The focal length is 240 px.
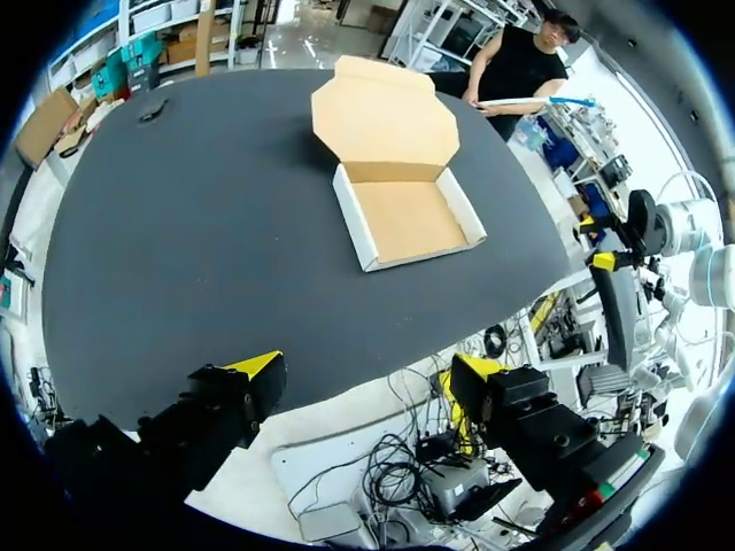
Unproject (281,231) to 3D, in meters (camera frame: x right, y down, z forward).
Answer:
(-0.105, -0.046, 0.275)

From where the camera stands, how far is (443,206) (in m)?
0.384

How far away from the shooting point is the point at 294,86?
39.9cm

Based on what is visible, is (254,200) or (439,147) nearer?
(254,200)

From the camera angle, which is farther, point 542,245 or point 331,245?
point 542,245

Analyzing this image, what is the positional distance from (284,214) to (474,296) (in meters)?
0.292

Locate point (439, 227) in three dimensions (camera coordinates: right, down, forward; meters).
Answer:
(0.107, -0.064, 0.360)

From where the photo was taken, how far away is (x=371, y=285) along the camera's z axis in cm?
28.9

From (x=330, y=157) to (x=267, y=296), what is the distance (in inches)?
9.08

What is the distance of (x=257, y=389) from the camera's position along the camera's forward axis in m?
0.077

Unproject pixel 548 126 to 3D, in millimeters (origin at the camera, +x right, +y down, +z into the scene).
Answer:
(3258, -2601, 2937)

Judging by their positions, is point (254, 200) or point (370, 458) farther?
point (370, 458)

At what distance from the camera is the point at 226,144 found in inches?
11.53

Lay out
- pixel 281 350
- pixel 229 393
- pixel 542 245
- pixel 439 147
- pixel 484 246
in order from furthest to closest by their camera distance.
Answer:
1. pixel 542 245
2. pixel 484 246
3. pixel 439 147
4. pixel 281 350
5. pixel 229 393

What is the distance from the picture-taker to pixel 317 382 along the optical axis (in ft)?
0.750

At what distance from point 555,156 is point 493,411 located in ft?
15.490

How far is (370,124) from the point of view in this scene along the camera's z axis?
29.3cm

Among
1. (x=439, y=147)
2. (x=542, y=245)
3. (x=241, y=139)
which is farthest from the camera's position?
(x=542, y=245)

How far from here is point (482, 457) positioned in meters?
0.927

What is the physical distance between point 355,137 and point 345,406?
0.933m

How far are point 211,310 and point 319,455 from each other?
817 mm

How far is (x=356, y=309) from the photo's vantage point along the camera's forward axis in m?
0.272

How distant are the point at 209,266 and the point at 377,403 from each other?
90.8 centimetres
